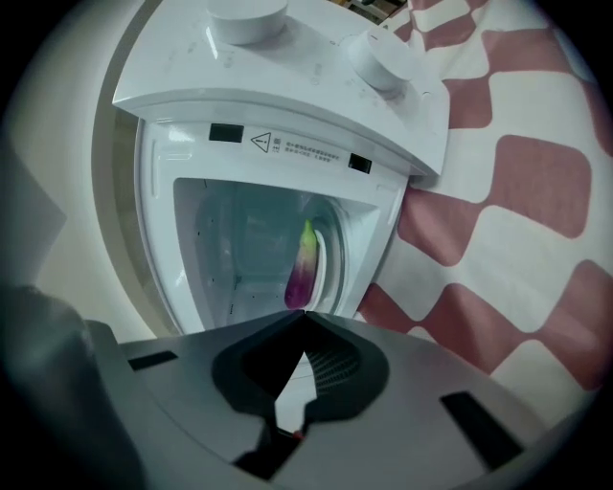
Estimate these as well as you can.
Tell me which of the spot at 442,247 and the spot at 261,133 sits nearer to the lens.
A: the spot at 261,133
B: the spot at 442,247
A: the spot at 261,133
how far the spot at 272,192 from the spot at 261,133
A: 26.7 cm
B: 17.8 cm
A: 26.7 cm
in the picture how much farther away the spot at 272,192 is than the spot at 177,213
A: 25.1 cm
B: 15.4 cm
A: 25.1 cm
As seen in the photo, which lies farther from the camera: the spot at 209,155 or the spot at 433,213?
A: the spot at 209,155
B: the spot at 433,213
B: the spot at 433,213
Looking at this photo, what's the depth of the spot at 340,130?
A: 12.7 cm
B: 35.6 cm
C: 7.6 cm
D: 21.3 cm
C: 7.6 cm
